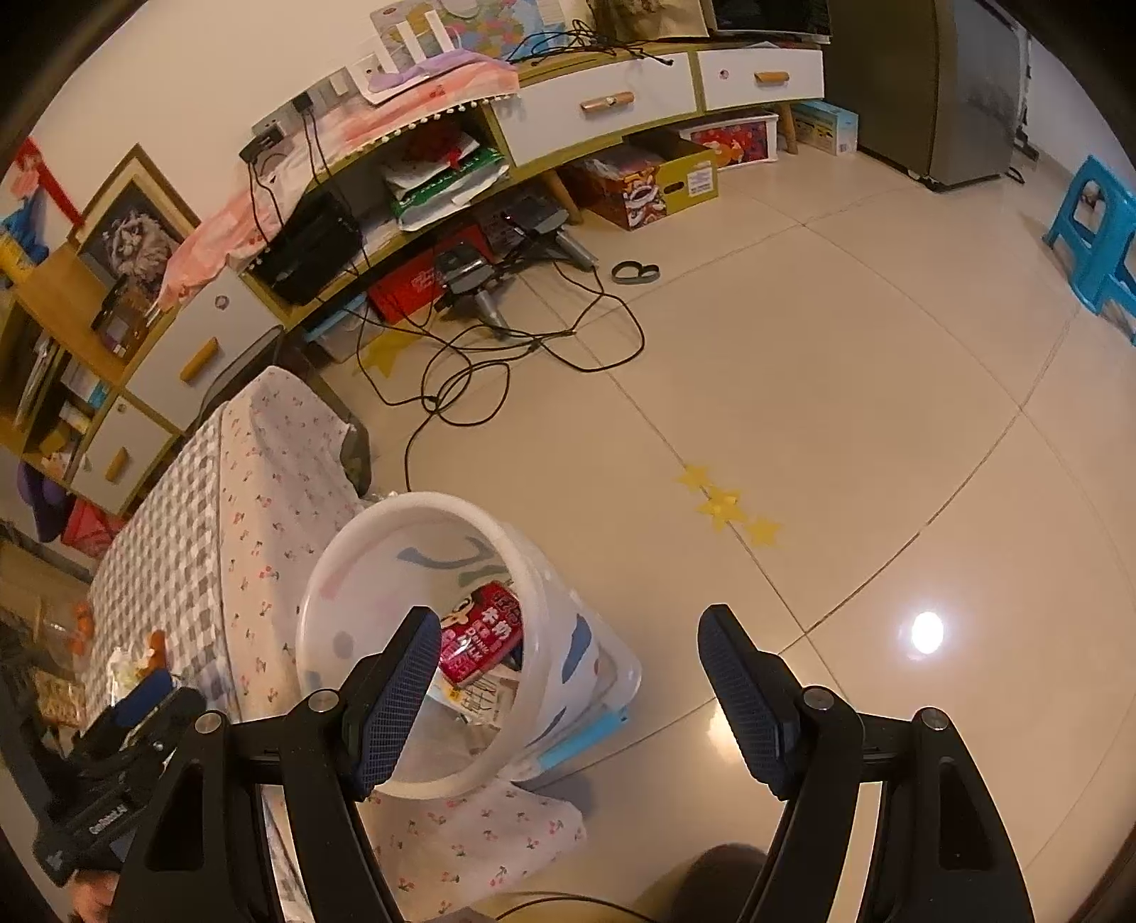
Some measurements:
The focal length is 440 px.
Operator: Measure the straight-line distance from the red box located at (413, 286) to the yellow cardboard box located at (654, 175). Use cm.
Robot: 56.2 centimeters.
